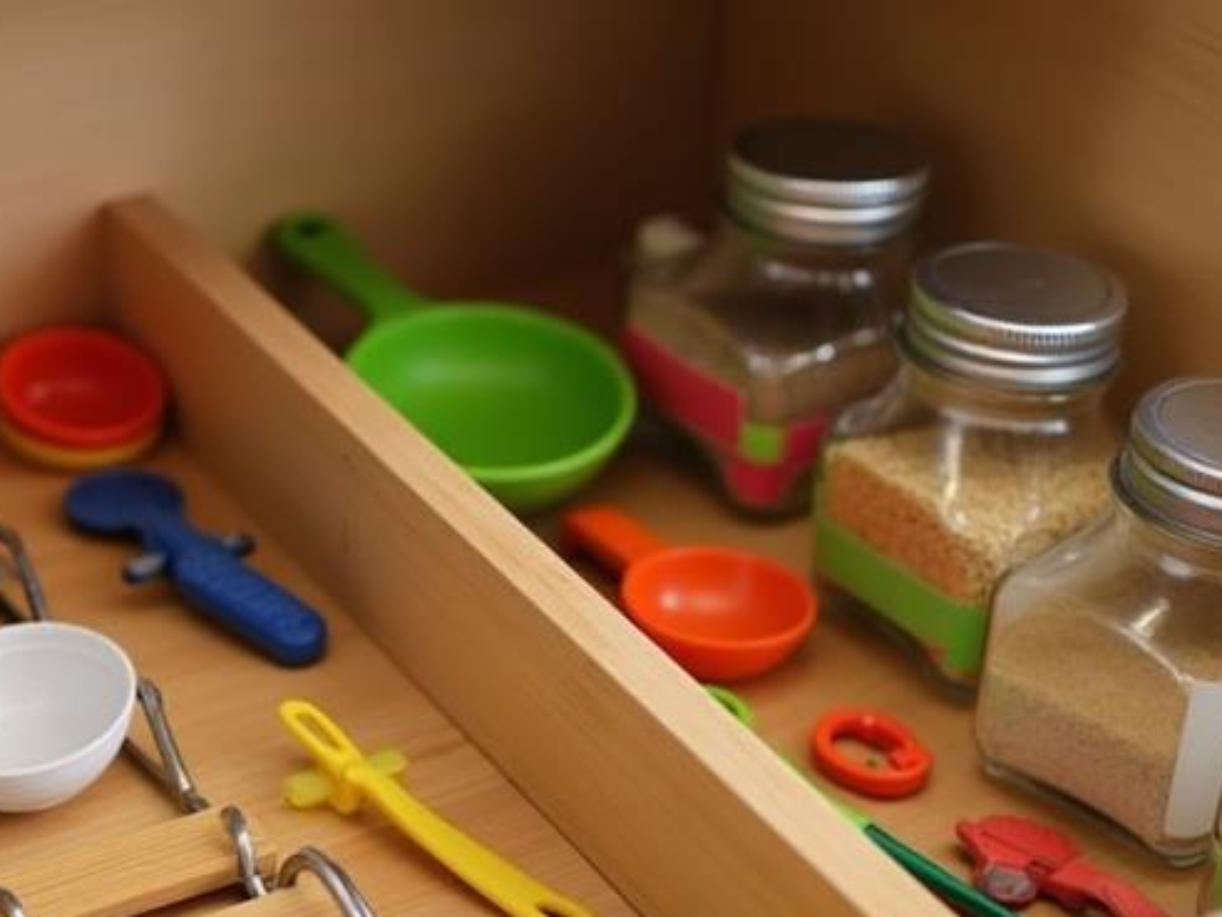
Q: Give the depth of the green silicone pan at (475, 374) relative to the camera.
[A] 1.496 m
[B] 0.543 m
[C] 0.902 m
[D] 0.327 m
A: C
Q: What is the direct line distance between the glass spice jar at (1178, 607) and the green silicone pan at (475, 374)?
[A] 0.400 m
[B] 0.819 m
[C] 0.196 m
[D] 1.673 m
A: C
